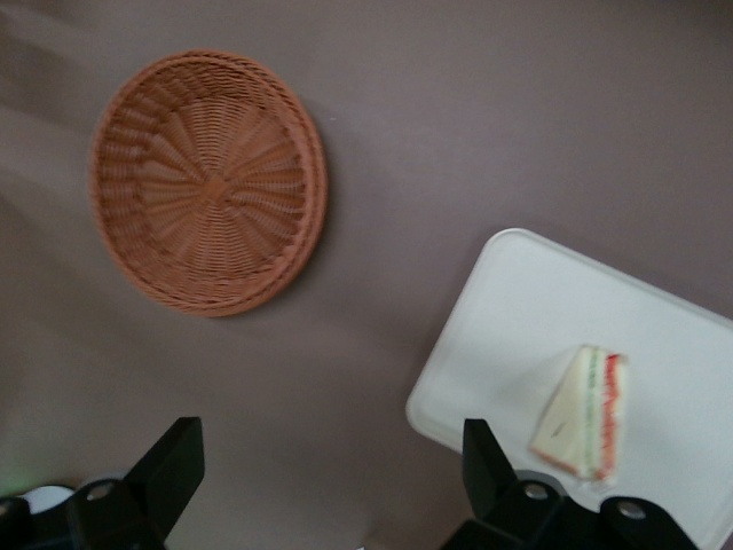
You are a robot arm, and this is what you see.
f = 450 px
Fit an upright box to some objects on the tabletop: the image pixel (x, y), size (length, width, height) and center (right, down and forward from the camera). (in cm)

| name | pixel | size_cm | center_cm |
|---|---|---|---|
| brown wicker basket | [209, 173] | [28.2, 28.1, 6.3] | [-18.1, -10.2, 52.2] |

